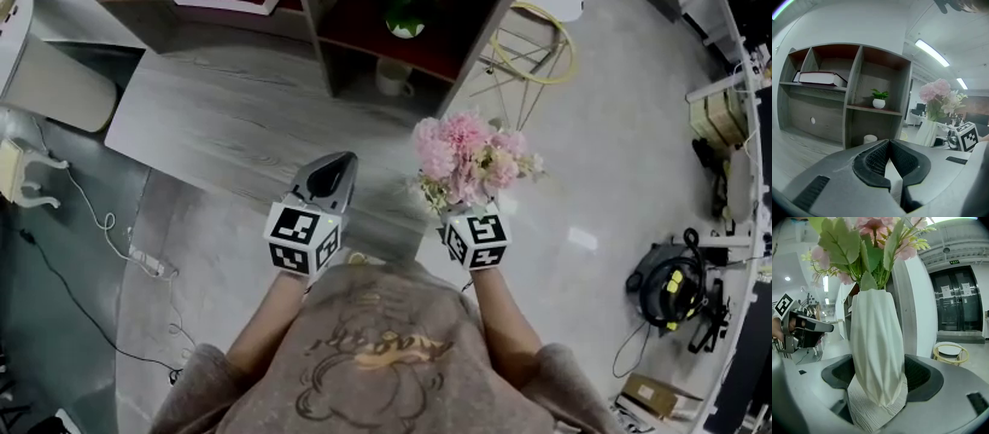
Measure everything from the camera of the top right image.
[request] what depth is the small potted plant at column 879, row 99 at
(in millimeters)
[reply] about 307mm
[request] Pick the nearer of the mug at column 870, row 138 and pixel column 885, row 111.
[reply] pixel column 885, row 111
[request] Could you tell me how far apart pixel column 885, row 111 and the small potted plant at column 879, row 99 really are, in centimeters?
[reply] about 6.9cm
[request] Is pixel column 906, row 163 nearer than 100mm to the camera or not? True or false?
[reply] true
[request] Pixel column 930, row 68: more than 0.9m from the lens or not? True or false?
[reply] true
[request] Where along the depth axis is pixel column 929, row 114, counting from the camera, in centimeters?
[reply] about 16.2cm
